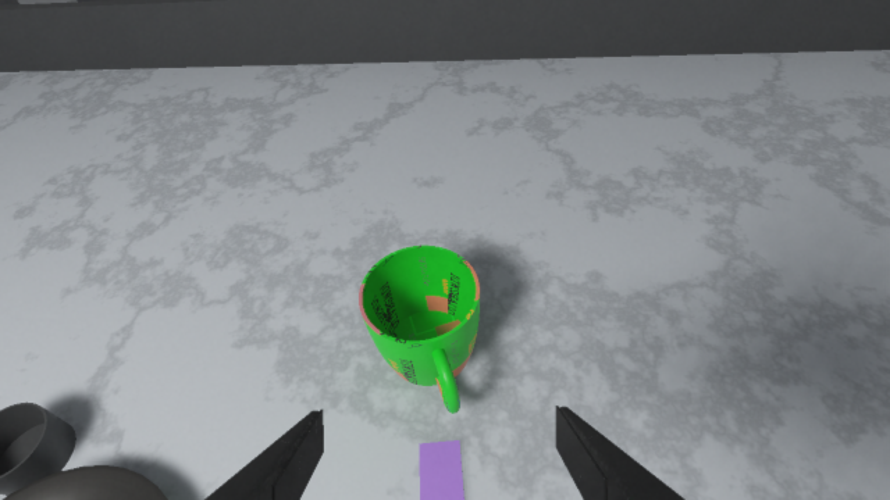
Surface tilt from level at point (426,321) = 0°
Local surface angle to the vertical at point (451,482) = 90°
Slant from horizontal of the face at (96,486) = 27°
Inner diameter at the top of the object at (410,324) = 86 mm
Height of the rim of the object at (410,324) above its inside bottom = 79 mm
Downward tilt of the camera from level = 49°
